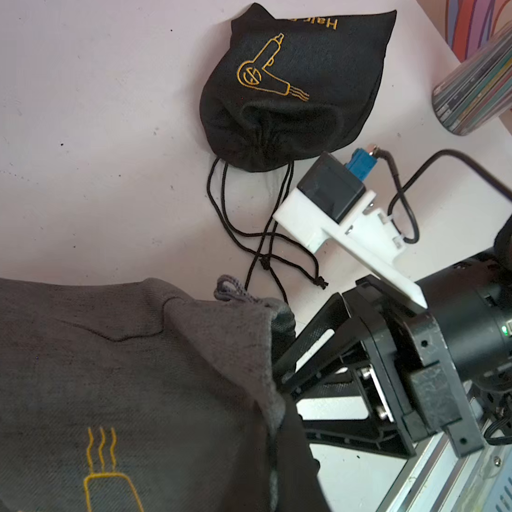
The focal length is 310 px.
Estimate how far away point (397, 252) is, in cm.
18.3
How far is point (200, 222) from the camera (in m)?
0.302
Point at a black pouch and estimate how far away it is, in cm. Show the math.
Pixel: (288, 94)
Opposite edges: (205, 85), (376, 94)
Size in pixels = sqrt((376 - 205)**2 + (94 - 85)**2) = 171 px
Actual size ~ 17.8 cm
Depth = focal length * actual size / size in pixels = 310 * 17.8 / 171 = 32.3 cm
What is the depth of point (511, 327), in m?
0.158
